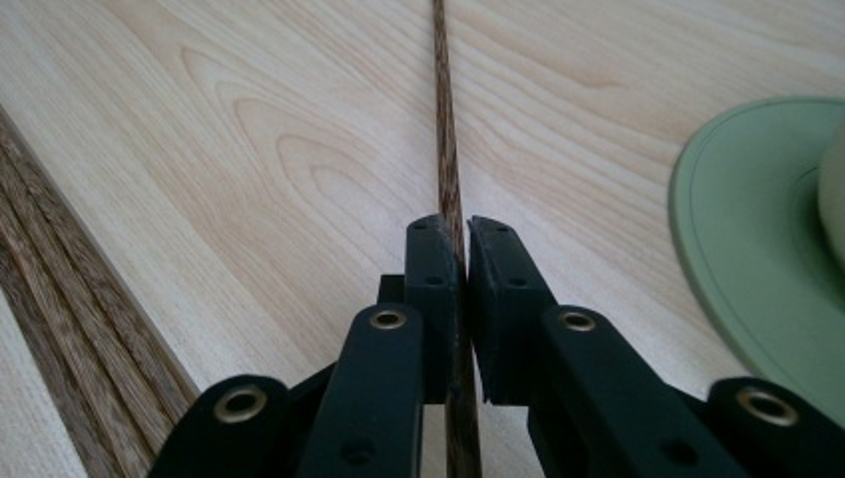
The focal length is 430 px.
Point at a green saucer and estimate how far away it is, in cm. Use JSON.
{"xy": [758, 259], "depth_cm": 14.3}
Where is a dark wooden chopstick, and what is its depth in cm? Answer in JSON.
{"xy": [445, 120], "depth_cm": 17.2}
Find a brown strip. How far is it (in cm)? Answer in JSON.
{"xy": [60, 299], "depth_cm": 12.9}
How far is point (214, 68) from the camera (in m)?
0.191
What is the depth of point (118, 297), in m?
0.130
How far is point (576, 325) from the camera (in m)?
0.073
